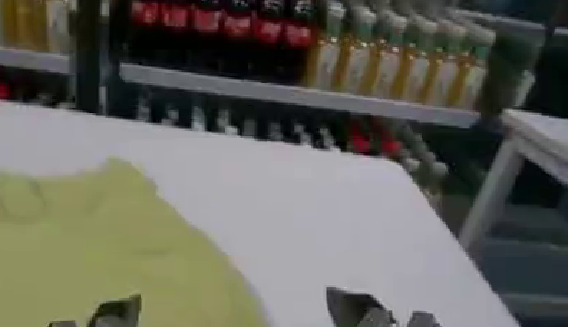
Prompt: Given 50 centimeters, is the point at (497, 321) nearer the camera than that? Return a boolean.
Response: True

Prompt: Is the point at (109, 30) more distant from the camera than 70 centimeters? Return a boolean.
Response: True

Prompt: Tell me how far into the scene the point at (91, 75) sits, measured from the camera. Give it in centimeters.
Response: It's 99.8 centimeters away.

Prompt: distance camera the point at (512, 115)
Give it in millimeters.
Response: Estimated at 1090 millimeters.

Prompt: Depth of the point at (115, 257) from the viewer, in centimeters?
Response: About 36.3 centimeters from the camera.

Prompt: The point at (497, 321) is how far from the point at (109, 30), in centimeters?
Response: I'd say 89.5 centimeters.

